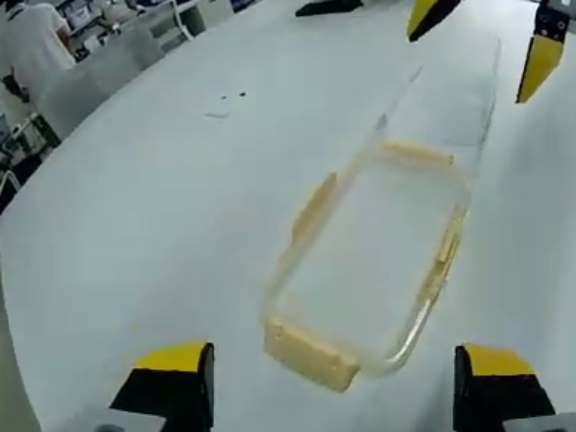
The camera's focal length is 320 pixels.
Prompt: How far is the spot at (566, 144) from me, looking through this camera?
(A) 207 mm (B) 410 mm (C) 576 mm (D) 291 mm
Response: A

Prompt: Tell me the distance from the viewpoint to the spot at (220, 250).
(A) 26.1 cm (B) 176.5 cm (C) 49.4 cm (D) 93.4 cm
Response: A

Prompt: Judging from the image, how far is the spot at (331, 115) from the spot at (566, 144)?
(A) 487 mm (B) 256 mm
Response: B

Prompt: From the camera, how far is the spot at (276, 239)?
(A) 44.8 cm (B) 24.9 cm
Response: B

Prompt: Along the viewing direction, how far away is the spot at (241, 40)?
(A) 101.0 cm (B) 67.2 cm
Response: B

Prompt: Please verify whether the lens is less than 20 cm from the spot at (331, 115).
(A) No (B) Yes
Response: A

